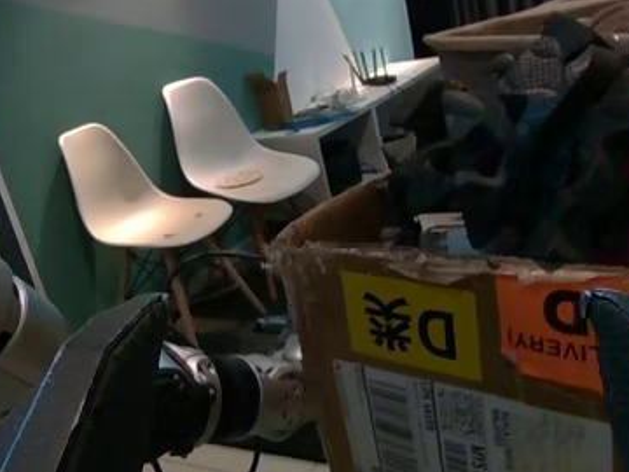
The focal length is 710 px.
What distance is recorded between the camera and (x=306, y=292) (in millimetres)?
381

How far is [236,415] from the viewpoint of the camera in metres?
0.425

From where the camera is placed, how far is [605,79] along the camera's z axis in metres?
0.323

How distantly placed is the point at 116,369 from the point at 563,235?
0.854ft

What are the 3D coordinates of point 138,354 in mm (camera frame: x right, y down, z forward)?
(-23, 15, 94)

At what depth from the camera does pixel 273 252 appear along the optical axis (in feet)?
1.270

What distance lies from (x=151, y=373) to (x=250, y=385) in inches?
13.42

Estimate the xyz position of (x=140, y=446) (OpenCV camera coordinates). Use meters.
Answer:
(-0.023, 0.028, 0.096)

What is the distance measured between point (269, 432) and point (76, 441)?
1.272 feet

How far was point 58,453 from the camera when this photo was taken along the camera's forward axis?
2.85 inches

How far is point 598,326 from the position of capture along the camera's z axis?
10.8cm

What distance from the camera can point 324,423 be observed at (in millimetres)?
418

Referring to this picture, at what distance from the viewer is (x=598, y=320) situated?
10.8 centimetres

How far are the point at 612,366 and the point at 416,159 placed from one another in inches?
12.54

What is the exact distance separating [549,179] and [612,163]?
1.09 inches

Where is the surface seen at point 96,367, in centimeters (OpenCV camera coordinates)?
(-2.6, 1.5, 8.4)

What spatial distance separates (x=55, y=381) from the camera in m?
0.082

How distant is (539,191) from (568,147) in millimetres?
24
